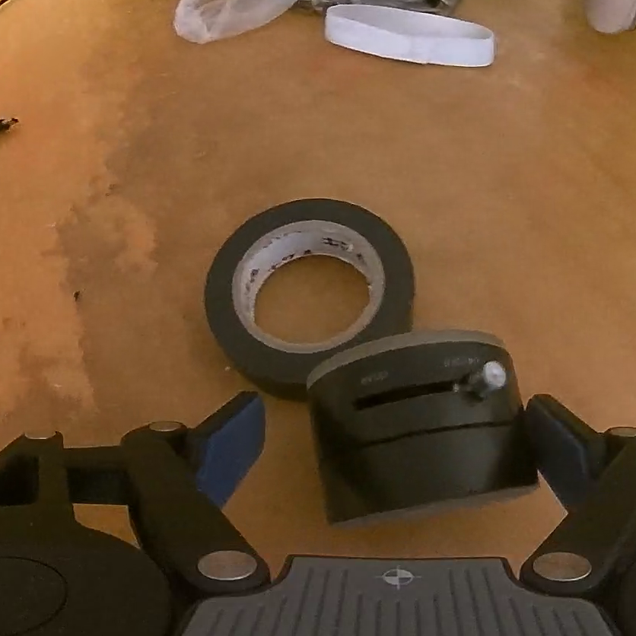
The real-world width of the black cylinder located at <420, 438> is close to 4.5 centimetres.
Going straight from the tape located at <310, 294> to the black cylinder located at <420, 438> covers 10.9 centimetres.
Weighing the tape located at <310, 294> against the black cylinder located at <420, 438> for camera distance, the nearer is the black cylinder.
